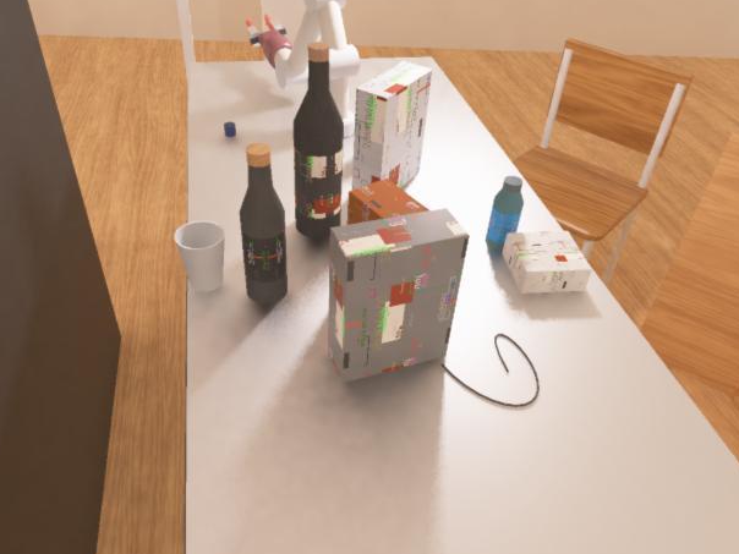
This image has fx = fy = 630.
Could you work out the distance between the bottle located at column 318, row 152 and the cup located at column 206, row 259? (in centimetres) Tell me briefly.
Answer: roughly 22.8 cm
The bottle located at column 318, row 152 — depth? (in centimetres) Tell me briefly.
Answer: Approximately 92.9 cm.
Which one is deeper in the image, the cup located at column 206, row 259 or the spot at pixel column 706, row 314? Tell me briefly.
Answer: The spot at pixel column 706, row 314, by depth.
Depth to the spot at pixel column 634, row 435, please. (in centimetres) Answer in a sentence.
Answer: Its depth is about 75.8 cm.
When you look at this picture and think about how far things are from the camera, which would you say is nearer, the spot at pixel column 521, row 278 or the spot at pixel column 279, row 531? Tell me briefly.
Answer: the spot at pixel column 279, row 531
